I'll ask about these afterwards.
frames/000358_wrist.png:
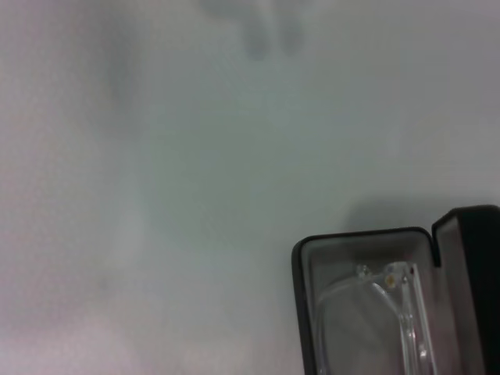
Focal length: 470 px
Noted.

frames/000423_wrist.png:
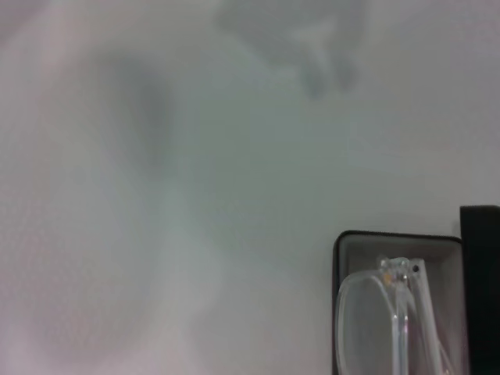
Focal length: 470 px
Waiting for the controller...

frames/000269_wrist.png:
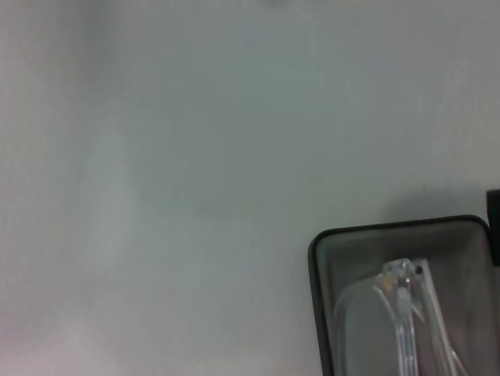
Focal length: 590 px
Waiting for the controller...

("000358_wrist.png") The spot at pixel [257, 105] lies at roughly 0.260 meters from the camera.
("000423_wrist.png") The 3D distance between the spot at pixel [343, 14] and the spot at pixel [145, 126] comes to 0.148 meters.
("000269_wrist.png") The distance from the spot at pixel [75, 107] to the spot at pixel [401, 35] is 0.145 meters.
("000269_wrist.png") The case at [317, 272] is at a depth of 0.234 meters.
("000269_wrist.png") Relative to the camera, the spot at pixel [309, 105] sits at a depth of 0.254 meters.
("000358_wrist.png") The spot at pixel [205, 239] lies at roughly 0.243 meters from the camera.
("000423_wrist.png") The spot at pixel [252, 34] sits 0.308 meters from the camera.
